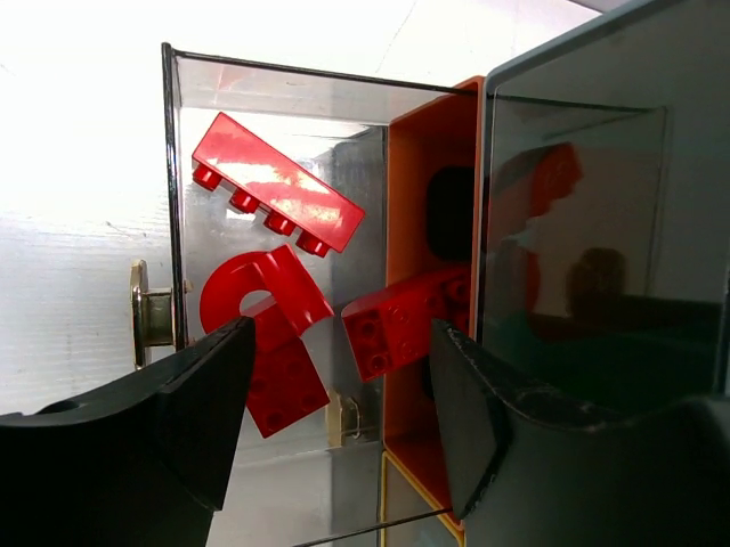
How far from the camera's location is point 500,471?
75mm

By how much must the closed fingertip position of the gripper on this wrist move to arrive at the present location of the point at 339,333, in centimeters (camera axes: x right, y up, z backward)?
(-0.6, -2.1, -15.3)

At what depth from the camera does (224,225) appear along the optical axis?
27.0 cm

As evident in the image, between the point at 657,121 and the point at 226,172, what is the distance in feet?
0.409

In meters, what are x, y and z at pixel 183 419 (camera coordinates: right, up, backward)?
(-0.035, -0.029, -0.089)

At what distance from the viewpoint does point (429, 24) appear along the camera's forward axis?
30.4 cm

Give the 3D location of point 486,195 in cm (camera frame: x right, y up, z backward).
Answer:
(4.2, 2.7, -14.6)

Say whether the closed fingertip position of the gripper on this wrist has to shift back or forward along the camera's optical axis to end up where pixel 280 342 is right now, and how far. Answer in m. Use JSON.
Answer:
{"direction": "forward", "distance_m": 0.031}

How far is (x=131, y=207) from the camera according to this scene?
9.86 inches

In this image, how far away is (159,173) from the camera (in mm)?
253

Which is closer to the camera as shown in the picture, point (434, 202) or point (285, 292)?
point (285, 292)

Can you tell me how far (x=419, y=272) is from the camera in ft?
0.724

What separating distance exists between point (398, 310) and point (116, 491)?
5.60 inches

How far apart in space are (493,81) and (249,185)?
0.288 ft

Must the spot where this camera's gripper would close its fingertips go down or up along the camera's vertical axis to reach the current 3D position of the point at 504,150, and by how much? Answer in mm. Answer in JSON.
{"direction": "up", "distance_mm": 56}

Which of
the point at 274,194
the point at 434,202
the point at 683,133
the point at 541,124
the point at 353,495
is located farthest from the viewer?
the point at 353,495

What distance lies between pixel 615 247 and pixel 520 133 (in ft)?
0.151

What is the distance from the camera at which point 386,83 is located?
0.144m

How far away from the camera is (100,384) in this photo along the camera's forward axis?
0.255m

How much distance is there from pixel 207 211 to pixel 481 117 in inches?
6.96

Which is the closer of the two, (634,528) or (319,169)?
(634,528)

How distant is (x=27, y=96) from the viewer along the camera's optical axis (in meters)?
0.227

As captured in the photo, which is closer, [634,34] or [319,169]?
[634,34]

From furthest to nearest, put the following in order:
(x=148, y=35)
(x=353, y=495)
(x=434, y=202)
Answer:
1. (x=353, y=495)
2. (x=148, y=35)
3. (x=434, y=202)

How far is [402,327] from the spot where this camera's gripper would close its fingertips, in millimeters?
55

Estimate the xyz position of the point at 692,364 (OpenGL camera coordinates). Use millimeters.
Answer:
(68, -17, -89)

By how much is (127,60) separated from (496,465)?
26.8 cm
